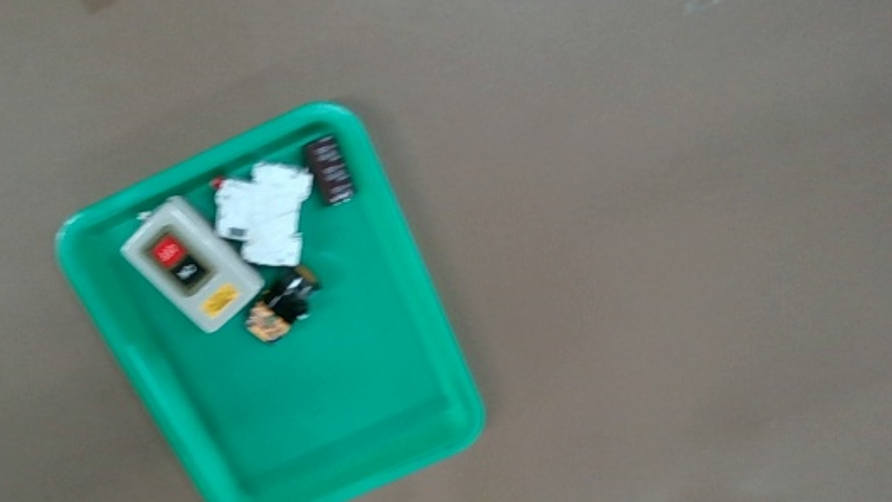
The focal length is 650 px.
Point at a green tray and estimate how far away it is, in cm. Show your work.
Pixel: (372, 442)
Edges: (193, 157), (352, 498)
Size in the image = sqrt((352 - 193)^2 + (498 - 157)^2) = 376 px
Actual size: about 33.0 cm
Depth = focal length * actual size / size in the image = 650 * 33.0 / 376 = 57.0 cm
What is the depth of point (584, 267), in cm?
58.6
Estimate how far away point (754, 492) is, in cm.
68.2
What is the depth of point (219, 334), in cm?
57.2
